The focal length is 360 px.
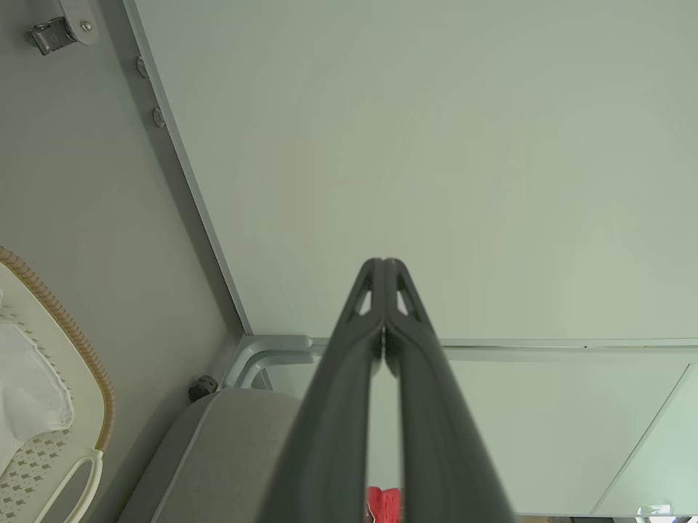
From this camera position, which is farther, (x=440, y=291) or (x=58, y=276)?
(x=440, y=291)

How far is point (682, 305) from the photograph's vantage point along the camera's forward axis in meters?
0.73

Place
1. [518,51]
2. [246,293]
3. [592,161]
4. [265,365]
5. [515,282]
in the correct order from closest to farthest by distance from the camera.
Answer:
[518,51] → [592,161] → [515,282] → [246,293] → [265,365]

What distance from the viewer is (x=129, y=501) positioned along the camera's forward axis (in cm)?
60.6

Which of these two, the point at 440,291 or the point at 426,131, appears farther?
the point at 440,291

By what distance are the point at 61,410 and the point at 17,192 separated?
286mm

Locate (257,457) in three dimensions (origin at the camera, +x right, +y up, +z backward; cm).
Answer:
(-15.7, -33.8, -62.3)

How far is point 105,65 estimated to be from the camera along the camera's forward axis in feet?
1.95

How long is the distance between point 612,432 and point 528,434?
245mm

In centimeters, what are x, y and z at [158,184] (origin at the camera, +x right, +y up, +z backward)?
(-38.2, 15.6, -72.7)

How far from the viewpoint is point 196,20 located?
1.799 feet

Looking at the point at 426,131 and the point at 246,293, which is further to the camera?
the point at 246,293

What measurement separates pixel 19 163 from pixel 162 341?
0.41 meters

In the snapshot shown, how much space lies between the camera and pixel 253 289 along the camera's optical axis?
874mm

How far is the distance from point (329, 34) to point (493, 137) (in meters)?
0.32

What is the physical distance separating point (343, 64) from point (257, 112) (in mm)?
175

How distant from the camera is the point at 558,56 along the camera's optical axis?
0.49 meters

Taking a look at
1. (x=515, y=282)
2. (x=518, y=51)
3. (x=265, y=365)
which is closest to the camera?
(x=518, y=51)

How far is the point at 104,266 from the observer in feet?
1.99

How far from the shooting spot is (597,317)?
0.78 m

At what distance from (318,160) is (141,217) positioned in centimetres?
35.3

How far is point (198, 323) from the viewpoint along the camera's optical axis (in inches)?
33.97

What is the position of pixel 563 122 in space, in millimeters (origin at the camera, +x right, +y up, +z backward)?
(356, 231, -547)
